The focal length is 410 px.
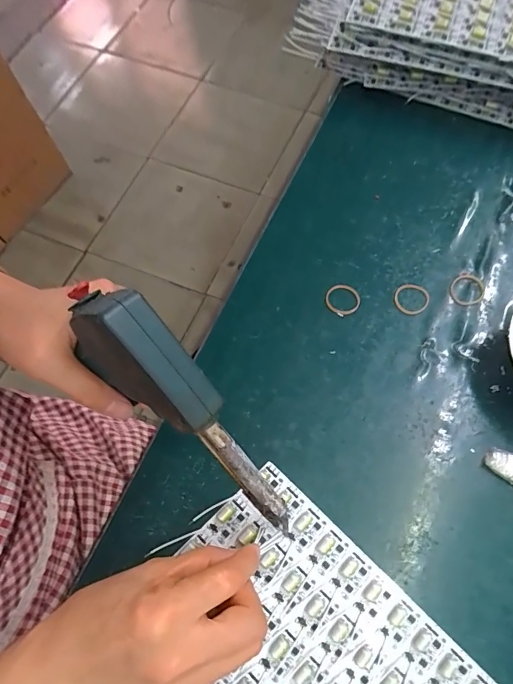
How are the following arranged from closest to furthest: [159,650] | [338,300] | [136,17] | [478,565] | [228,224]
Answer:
[159,650]
[478,565]
[338,300]
[228,224]
[136,17]

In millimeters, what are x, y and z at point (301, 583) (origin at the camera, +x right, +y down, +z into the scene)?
(32, 171, 254)

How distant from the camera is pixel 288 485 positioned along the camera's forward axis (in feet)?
0.95

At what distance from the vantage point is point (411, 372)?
325 millimetres

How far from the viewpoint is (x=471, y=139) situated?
452 mm

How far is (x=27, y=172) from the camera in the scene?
133.6cm

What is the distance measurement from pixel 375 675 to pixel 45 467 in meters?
0.33

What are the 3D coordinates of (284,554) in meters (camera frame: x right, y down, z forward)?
(0.021, 0.155, 0.265)

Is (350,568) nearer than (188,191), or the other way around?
(350,568)

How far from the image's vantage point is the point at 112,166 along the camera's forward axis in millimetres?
1623

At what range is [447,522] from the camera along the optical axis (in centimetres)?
26.5

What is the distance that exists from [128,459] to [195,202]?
121.1 centimetres

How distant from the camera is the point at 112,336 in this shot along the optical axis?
0.22 meters

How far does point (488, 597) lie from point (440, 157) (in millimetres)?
423

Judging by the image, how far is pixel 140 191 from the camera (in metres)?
1.51

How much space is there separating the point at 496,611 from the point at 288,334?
0.26m

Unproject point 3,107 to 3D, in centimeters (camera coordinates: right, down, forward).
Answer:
(-64.4, -57.7, 129.5)

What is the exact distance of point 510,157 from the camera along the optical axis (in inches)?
16.73

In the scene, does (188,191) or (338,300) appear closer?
(338,300)

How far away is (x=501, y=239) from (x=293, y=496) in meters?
0.30

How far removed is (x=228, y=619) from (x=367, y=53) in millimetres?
532

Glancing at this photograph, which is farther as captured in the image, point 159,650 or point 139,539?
point 139,539

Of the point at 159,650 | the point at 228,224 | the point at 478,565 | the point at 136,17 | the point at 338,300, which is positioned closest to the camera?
the point at 159,650
